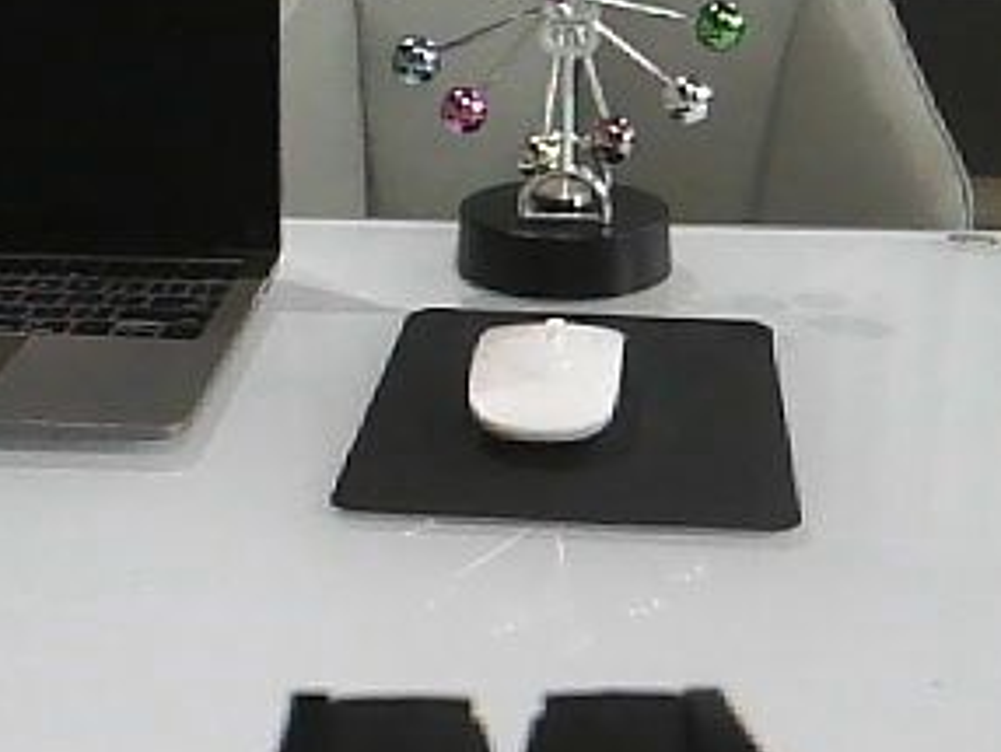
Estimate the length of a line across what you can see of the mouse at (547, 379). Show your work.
Physical size ≈ 5.5 cm
Edges: (470, 374), (616, 385)
Size in pixels = √((616 - 470)² + (385 - 374)²) = 146 px
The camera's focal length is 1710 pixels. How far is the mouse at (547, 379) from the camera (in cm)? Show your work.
Depth = focal length · physical size / size in pixels = 1710 · 5.5 / 146 = 64.4 cm
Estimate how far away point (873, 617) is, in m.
0.518
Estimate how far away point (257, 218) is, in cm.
81.6
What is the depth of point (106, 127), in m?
0.812
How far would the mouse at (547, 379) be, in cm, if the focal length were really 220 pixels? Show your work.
Depth = focal length · physical size / size in pixels = 220 · 5.5 / 146 = 8.3 cm
